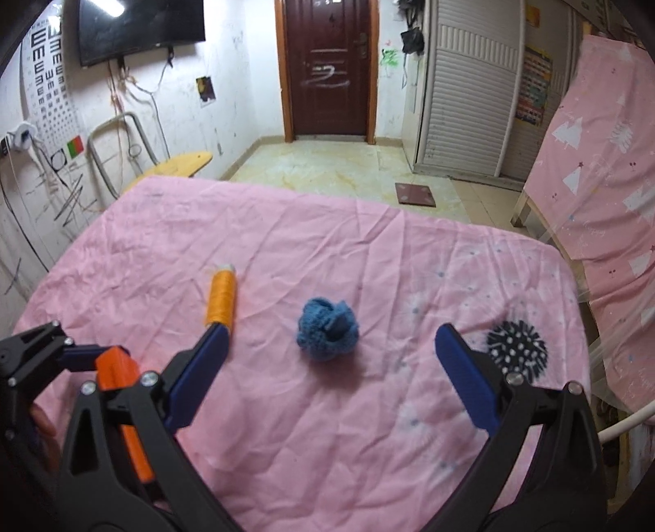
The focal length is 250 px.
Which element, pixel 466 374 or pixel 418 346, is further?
pixel 418 346

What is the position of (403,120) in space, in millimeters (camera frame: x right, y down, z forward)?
(669, -1284, 2038)

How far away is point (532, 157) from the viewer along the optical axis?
155.2cm

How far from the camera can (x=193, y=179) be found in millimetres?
290

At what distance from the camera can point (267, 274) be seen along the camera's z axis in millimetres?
176

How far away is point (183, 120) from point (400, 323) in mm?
1622

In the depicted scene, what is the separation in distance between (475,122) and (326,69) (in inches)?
54.76

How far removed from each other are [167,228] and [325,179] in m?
1.672

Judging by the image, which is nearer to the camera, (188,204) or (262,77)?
(188,204)

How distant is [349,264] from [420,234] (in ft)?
0.224

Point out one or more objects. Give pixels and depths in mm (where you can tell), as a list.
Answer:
- crocheted blue ball (327, 329): 119 mm
- smooth orange thread spool (221, 300)
- creased pink sheet (327, 245): 194 mm

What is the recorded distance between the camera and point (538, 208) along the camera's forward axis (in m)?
1.102

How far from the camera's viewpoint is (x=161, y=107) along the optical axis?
0.936m

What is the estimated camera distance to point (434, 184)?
1.748 metres

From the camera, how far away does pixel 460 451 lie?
8.8cm

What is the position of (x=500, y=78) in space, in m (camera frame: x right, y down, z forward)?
(1.220, -1.297, 1.150)

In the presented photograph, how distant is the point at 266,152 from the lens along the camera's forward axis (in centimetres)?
220.7

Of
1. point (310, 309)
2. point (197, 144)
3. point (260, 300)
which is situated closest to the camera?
point (310, 309)
